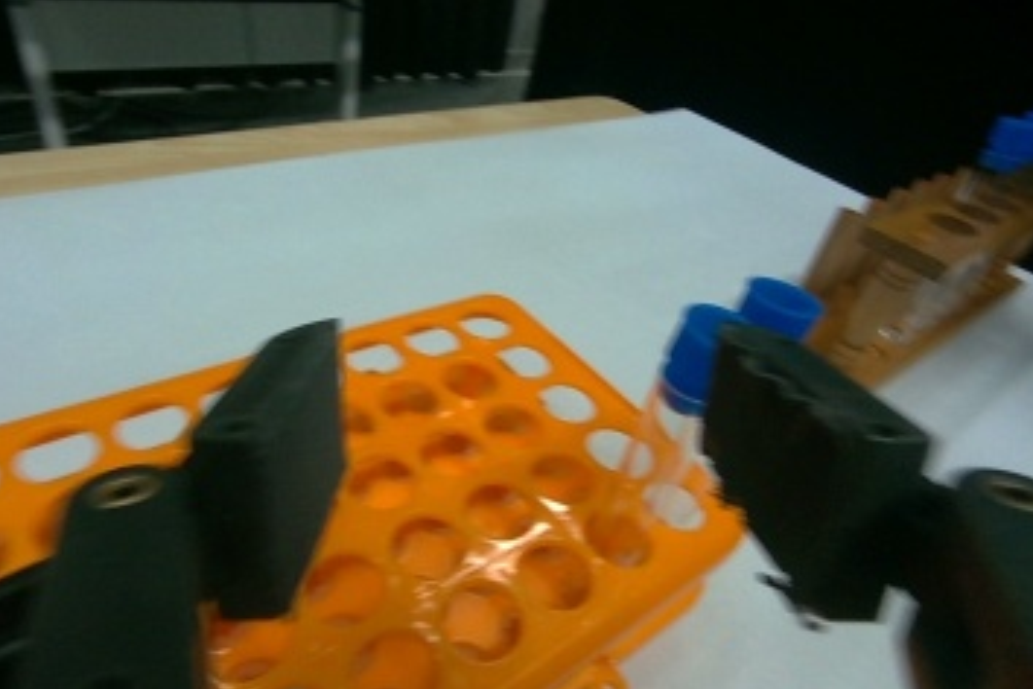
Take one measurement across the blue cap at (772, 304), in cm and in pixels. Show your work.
Physical size: about 1.5 cm
Edges: (747, 295), (815, 320)
Apparent size = sqrt((815 - 747)^2 + (320 - 295)^2) = 72 px
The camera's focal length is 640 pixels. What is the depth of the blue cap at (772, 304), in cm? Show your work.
Depth = focal length * physical size / apparent size = 640 * 1.5 / 72 = 13.3 cm
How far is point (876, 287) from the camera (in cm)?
27.8
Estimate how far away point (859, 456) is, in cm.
6.6
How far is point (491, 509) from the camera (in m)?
0.17
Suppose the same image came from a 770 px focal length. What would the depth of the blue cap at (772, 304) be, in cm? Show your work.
Depth = focal length * physical size / apparent size = 770 * 1.5 / 72 = 16.0 cm
